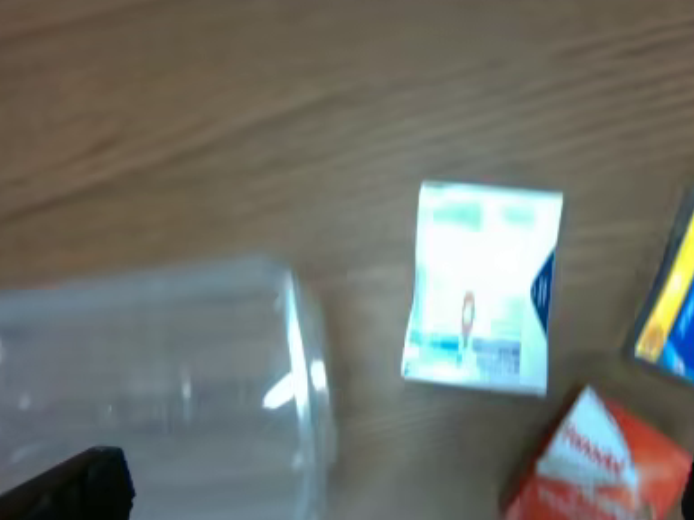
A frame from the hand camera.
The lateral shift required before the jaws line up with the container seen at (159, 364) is 0.16 metres left.
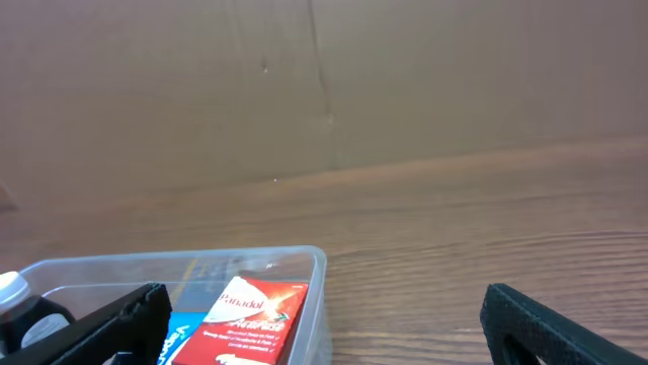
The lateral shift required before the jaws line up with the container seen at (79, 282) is 0.25 metres left.
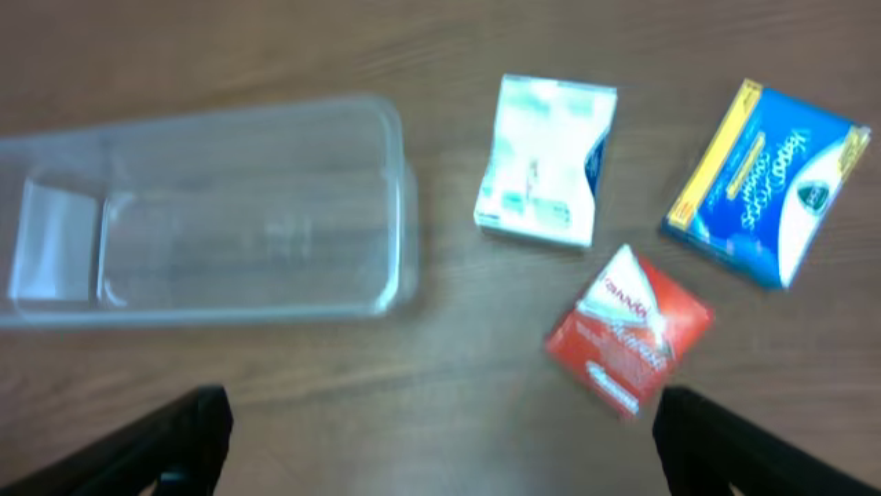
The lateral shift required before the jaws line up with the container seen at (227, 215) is 0.18 metres left.
